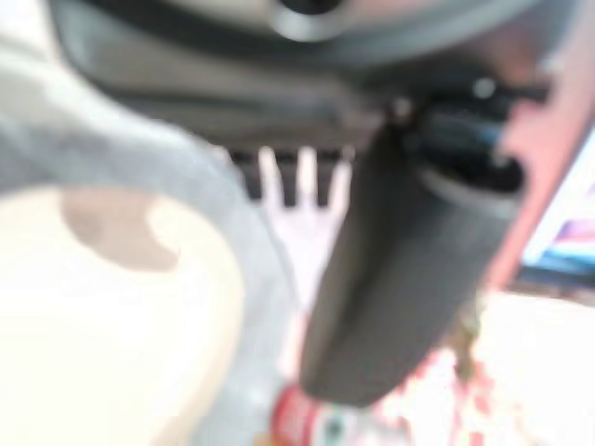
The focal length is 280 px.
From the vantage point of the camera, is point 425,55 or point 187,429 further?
point 187,429

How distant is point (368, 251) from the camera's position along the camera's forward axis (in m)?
0.06

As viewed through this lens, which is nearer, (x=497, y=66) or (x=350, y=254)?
(x=497, y=66)

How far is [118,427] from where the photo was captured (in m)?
0.17

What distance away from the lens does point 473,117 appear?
2.01 inches

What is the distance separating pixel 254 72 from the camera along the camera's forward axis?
0.147 ft

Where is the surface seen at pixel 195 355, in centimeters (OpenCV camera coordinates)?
(-8.4, 8.9, 20.9)

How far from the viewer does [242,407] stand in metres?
0.27

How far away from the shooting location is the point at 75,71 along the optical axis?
4.5 cm

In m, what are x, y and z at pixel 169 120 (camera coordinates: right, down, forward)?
(-0.029, -0.023, 0.058)

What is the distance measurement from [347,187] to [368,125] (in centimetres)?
1.6

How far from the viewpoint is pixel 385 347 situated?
0.07 m

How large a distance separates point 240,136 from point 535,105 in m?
0.06

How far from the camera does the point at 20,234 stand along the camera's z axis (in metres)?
0.11

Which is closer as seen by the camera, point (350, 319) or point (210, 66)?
point (210, 66)

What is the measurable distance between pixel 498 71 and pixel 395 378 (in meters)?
0.08

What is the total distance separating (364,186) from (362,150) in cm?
1.5
